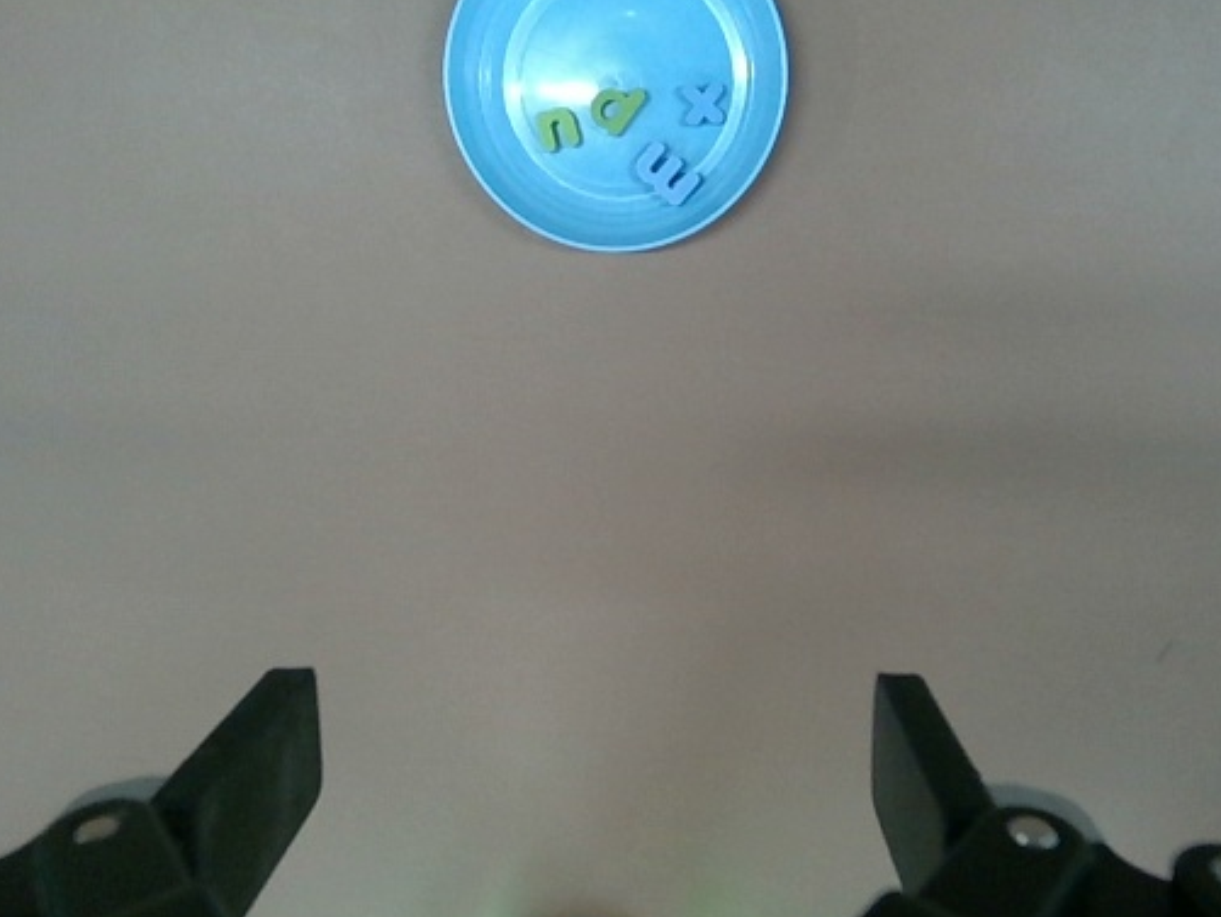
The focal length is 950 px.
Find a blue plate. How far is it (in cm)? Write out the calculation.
Location: (616, 49)
Edges: (443, 72), (786, 72)
Size in pixels = 786 − 443 = 343 px
Real size ≈ 19.8 cm
Depth = focal length × real size ÷ size in pixels = 950 × 19.8 ÷ 343 = 54.8 cm
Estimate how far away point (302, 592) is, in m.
0.637
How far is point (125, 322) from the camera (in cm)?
60.7
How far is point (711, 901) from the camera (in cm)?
67.0
